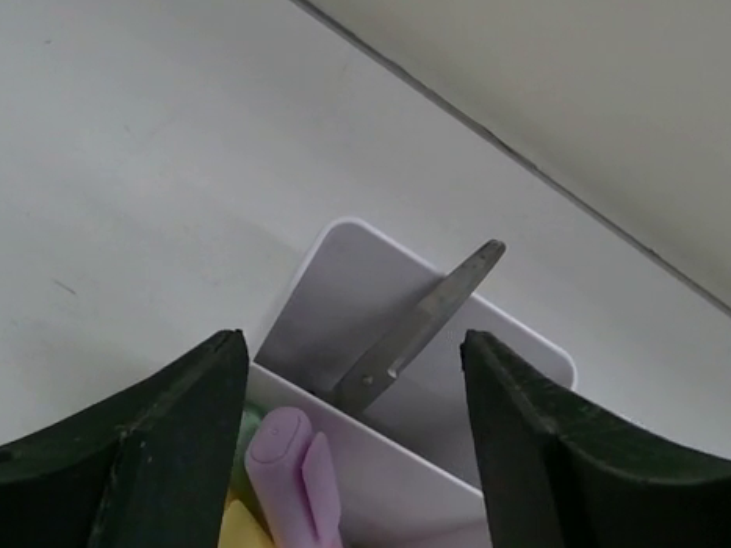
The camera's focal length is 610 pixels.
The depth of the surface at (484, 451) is 120 mm.
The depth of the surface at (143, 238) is 298 mm.
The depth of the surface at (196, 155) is 336 mm.
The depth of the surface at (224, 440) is 127 mm.
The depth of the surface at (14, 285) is 261 mm.
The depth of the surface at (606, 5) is 390 mm.
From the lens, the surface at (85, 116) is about 316 mm away.
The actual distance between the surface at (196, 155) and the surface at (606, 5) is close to 276 mm.
